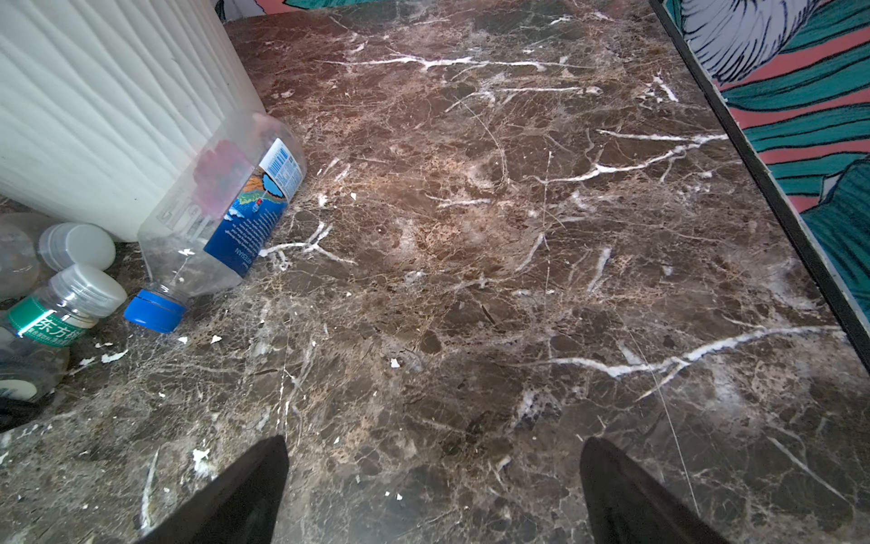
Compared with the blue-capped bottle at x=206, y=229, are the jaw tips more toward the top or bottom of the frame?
Bottom.
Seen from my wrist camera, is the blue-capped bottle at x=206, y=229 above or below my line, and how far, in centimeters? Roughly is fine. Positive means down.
-2
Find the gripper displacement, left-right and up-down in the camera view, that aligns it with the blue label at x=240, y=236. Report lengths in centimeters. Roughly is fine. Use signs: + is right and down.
(-15, -1)
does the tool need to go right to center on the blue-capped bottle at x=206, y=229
No.
